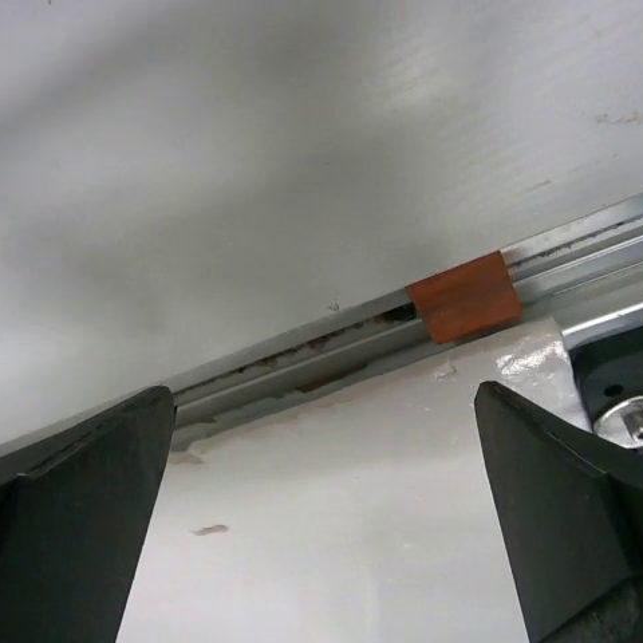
### Estimate depth: the reddish-orange block.
6.5 inches from the camera.

### For alignment with the reddish-orange block, what lateral step should the arm take?
Maybe 1.7 inches right.

